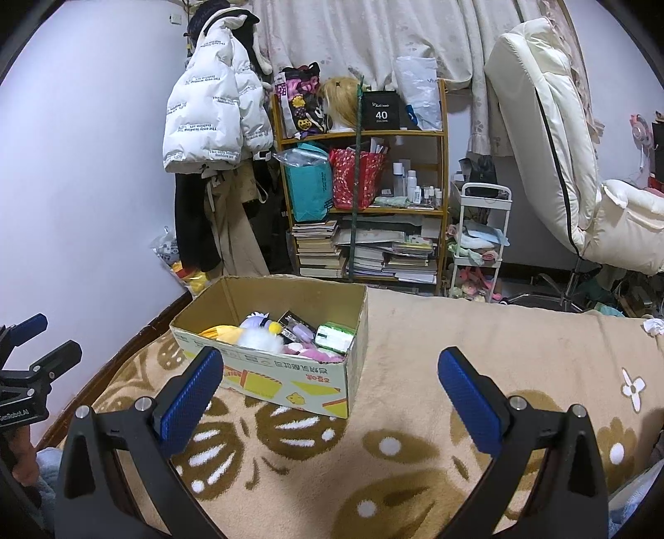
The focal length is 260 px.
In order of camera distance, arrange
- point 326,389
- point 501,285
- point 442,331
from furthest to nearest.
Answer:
point 501,285 > point 442,331 > point 326,389

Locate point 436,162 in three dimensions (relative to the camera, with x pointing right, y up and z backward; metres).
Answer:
(0.502, 0.530, -1.053)

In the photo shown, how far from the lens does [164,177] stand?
1015mm

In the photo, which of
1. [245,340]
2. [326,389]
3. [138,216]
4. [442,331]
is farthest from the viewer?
[138,216]

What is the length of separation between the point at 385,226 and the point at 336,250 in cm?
24.5

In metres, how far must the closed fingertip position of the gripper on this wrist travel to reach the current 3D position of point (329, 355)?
0.179

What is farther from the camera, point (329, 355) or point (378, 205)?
point (378, 205)

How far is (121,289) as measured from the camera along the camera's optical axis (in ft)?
2.929

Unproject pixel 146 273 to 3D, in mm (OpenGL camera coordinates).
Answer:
(-892, 6, -1012)

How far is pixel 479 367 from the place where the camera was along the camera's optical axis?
0.320 metres

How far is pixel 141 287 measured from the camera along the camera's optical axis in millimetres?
993

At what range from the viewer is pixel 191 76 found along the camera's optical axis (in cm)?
60.7

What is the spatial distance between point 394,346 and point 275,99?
1021mm

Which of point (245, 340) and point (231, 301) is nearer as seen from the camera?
point (245, 340)

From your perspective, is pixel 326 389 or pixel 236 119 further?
pixel 236 119

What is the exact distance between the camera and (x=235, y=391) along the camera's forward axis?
32.1 centimetres

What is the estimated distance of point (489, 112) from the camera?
0.784 metres

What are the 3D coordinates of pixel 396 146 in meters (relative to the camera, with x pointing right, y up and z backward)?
(0.319, 0.626, -1.104)

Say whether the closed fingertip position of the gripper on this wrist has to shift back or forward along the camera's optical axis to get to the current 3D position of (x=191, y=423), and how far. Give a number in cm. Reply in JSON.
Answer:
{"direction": "back", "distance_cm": 6.0}

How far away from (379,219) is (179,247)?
35.65 inches

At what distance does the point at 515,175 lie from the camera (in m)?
0.927

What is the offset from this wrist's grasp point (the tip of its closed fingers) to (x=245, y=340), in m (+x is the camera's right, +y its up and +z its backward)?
(-0.100, -0.040, -0.153)

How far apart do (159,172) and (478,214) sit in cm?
152.0

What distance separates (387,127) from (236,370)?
94.8 centimetres

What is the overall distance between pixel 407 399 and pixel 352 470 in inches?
4.79

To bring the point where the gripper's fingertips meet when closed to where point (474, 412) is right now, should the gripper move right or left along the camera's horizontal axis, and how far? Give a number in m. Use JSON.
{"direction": "right", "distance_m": 0.048}

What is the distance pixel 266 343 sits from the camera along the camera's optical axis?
279mm
